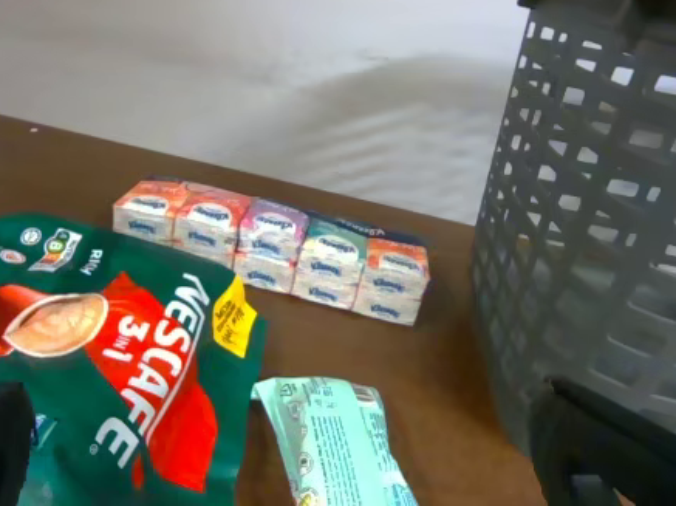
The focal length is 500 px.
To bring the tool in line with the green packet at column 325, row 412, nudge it right.
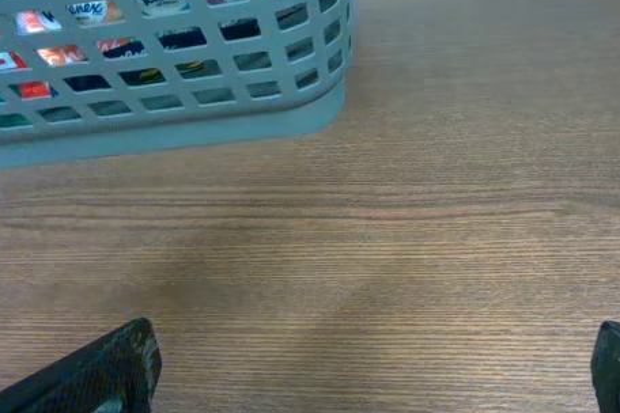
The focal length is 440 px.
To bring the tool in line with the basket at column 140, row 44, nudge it left.
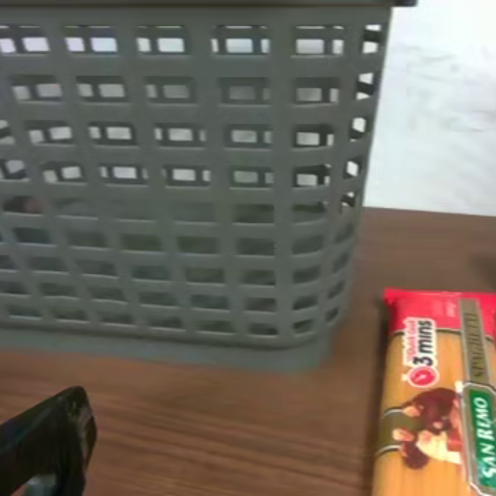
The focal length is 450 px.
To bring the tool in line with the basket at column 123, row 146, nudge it left.
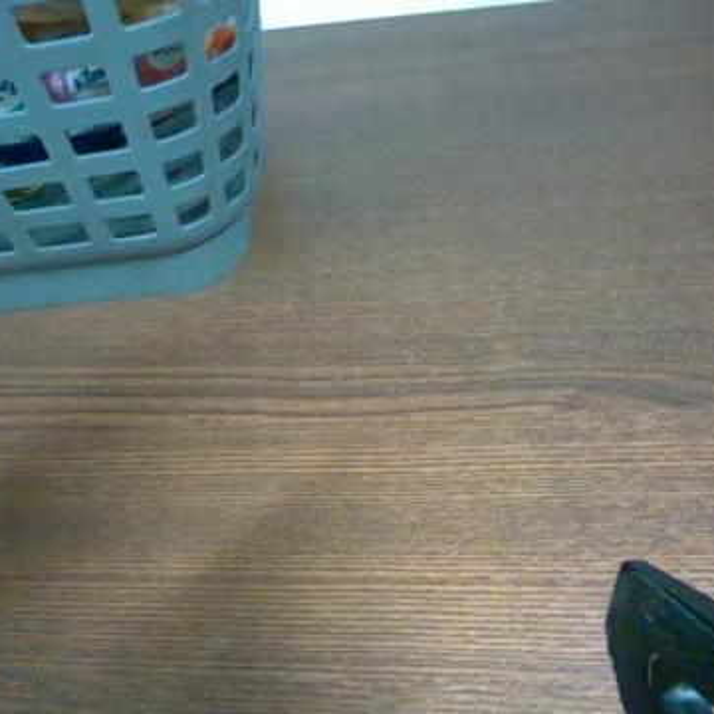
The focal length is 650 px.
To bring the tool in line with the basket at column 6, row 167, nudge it left.
